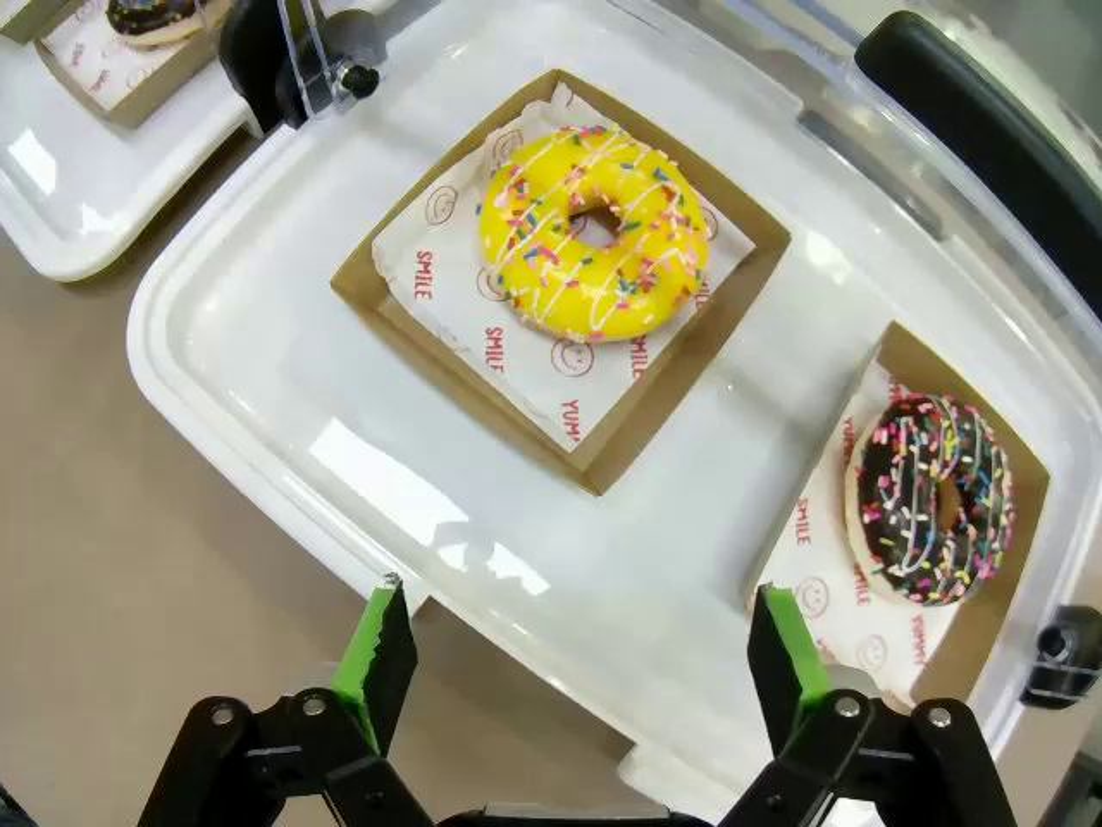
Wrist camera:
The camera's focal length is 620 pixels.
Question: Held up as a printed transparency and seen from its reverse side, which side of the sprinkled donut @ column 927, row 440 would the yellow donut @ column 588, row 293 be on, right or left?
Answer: right

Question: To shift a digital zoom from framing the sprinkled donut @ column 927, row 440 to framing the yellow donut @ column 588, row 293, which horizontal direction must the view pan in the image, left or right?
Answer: left

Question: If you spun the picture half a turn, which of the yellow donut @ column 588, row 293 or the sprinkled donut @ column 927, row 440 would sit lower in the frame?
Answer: the yellow donut

